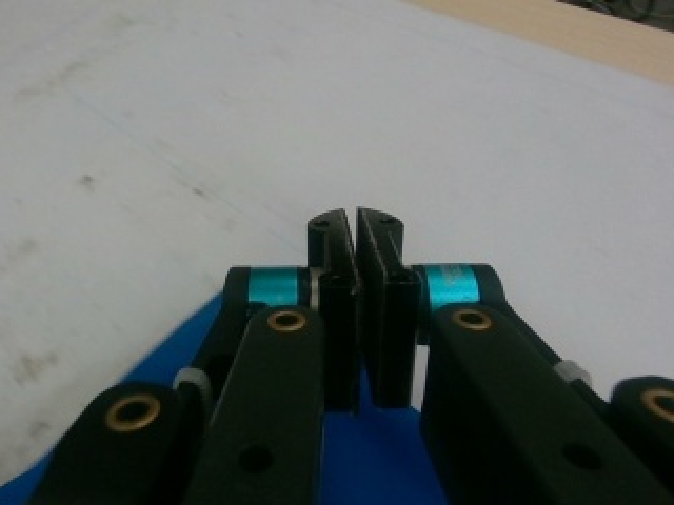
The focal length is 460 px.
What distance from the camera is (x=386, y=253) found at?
0.092 metres

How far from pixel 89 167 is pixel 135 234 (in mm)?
70

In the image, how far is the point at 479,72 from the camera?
0.285m

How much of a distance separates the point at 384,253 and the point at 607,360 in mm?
142

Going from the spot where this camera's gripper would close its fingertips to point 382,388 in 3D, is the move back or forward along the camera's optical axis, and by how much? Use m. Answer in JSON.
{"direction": "back", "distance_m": 0.023}

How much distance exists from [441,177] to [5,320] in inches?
9.26

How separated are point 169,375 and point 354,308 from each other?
0.137 meters

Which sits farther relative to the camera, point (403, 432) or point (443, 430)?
point (403, 432)

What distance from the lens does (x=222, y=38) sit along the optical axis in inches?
13.11

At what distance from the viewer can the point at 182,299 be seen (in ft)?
0.714

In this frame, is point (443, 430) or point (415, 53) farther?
point (415, 53)

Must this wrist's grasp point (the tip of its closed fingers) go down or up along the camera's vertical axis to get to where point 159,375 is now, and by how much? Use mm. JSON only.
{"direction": "down", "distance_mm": 47}

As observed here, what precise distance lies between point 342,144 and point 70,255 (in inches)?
6.39

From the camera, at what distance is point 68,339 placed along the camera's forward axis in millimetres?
211

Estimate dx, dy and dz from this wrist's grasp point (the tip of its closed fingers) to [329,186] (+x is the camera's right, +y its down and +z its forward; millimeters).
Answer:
(-5, -42, 134)

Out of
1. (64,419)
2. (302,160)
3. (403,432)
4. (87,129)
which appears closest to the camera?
(403,432)

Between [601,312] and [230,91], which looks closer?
[601,312]

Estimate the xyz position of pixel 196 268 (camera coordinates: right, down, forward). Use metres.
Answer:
(-0.071, 0.008, 0.226)

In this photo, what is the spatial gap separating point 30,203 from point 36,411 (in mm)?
132

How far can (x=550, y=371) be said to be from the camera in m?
0.063

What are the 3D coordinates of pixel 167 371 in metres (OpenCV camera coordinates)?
(-0.073, 0.051, 0.192)

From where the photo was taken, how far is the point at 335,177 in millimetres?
250

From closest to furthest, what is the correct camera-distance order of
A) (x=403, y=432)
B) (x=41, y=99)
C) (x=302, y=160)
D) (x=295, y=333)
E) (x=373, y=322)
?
(x=295, y=333) < (x=373, y=322) < (x=403, y=432) < (x=302, y=160) < (x=41, y=99)

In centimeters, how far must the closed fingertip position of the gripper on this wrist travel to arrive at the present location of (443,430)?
4.8

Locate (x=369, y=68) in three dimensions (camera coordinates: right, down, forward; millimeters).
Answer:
(21, -119, 297)

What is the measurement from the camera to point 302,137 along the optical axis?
26.9 cm

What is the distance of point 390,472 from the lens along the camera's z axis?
162 mm
